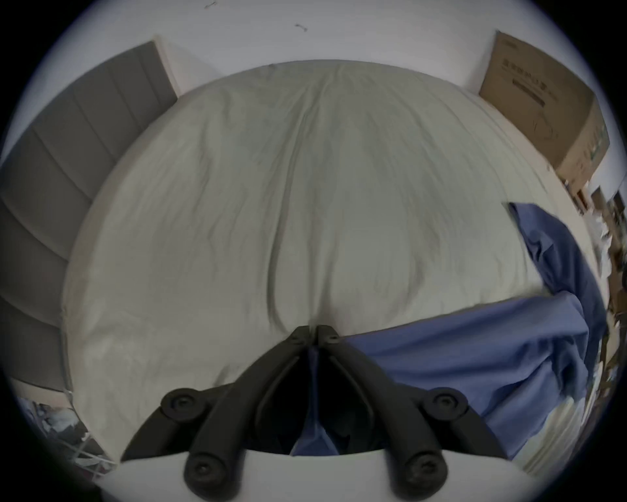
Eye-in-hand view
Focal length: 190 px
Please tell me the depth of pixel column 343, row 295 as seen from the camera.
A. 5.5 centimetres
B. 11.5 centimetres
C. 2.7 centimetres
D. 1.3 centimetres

B

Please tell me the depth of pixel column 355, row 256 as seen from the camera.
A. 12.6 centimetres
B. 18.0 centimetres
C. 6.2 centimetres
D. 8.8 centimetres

A

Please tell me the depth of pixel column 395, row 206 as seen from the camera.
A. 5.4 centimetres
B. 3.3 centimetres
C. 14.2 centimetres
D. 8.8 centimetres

C

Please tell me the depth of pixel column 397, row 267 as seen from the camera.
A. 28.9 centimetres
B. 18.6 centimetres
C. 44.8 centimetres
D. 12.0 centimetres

D

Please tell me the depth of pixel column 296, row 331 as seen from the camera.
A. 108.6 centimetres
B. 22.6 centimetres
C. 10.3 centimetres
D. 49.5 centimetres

C

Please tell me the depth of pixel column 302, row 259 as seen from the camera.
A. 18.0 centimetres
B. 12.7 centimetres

B

